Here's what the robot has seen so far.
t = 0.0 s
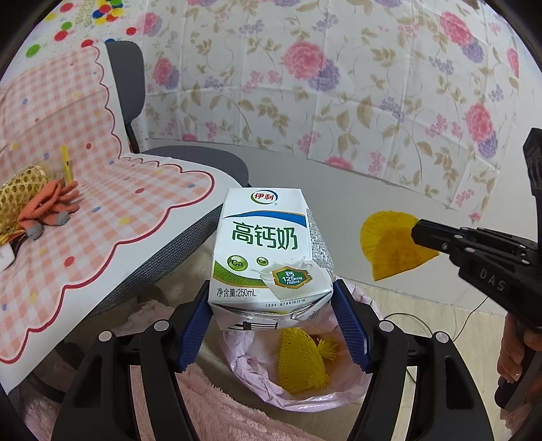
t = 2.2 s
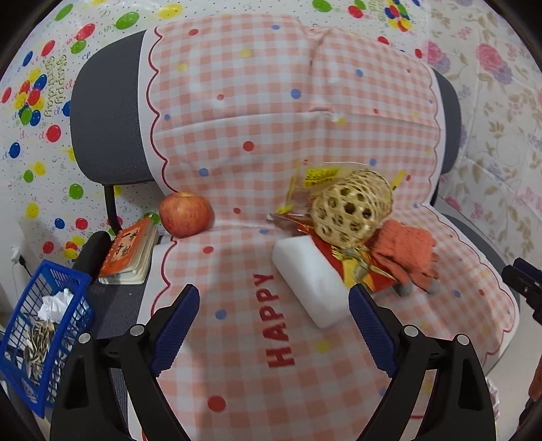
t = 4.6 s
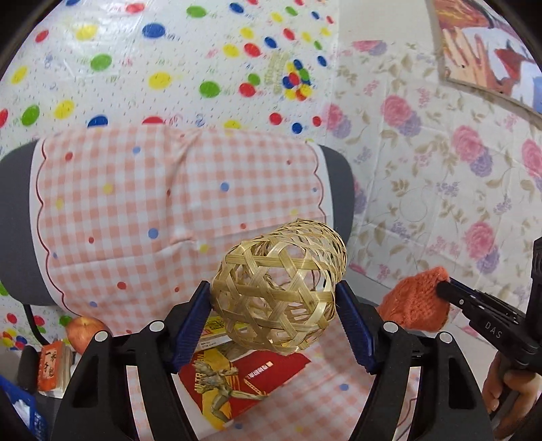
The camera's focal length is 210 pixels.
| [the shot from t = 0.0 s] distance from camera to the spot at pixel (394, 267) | 18 centimeters |
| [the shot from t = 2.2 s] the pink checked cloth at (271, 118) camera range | 25 centimeters |
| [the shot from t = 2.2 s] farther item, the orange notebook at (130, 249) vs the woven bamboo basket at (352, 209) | the orange notebook |
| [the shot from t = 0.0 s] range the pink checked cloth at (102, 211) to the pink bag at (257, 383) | 32 centimeters |
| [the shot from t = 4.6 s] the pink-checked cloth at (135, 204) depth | 24 centimeters |
